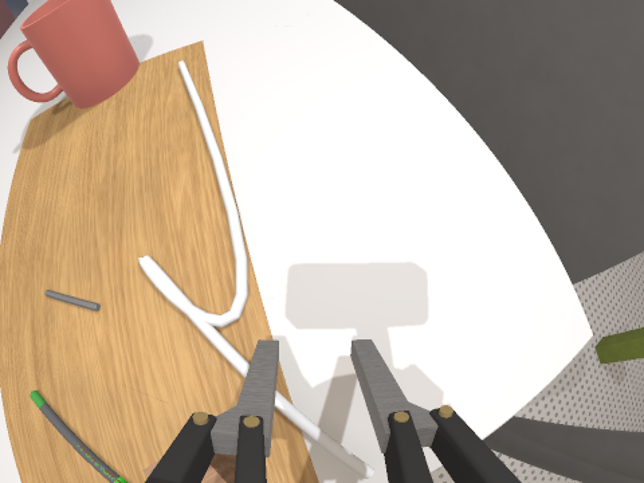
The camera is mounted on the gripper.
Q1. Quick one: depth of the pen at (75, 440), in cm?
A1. ~10.8 centimeters

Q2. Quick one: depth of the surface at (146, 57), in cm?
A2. ~23.8 centimeters

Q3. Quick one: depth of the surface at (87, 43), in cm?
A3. ~15.9 centimeters

